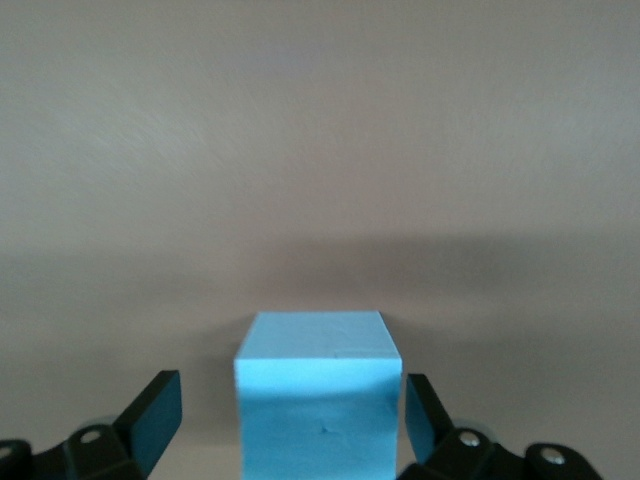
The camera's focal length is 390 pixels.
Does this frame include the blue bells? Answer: no
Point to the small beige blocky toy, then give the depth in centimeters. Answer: not visible
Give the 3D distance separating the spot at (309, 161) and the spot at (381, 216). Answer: 4.6 centimeters
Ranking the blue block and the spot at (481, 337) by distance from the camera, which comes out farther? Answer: the spot at (481, 337)
